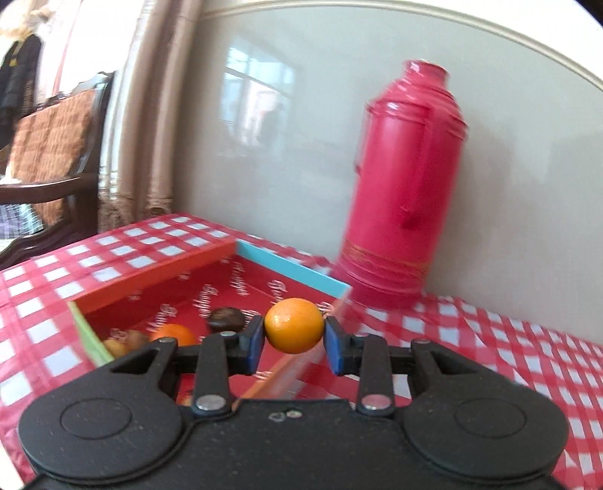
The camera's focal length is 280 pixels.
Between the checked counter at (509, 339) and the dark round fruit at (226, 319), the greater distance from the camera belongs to the checked counter.
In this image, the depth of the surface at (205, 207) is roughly 0.665 m.
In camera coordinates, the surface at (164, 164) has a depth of 0.612 m.
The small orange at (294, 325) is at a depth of 0.117 m.
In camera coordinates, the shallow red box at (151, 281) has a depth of 0.267 m.
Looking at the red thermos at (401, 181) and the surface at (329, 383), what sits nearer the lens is the surface at (329, 383).
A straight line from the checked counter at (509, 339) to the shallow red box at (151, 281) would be 0.523 m long.
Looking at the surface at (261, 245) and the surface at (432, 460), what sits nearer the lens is the surface at (432, 460).
